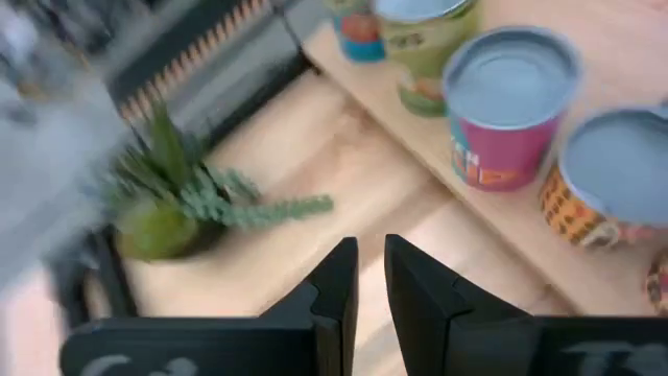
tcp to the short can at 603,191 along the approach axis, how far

0.060 m.

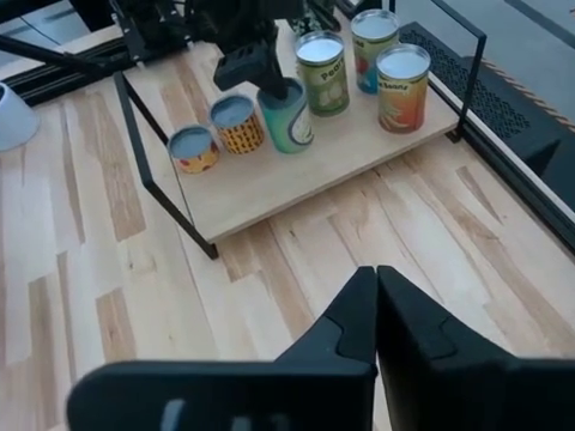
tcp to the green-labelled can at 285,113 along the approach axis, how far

0.428 m.

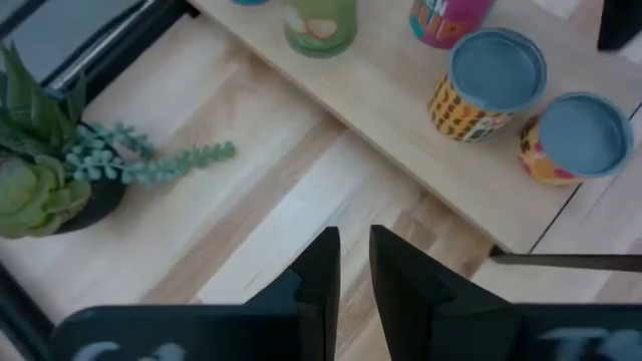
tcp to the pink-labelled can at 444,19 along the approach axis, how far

0.179 m.

